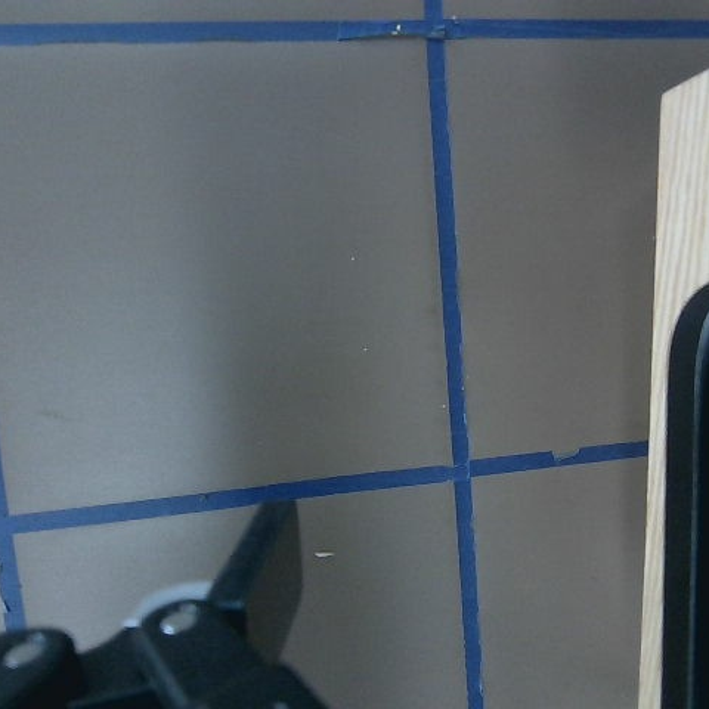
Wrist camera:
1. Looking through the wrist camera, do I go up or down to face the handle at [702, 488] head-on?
up
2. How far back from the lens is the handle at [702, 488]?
5.3 inches
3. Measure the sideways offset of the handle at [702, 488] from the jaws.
1.5 inches right
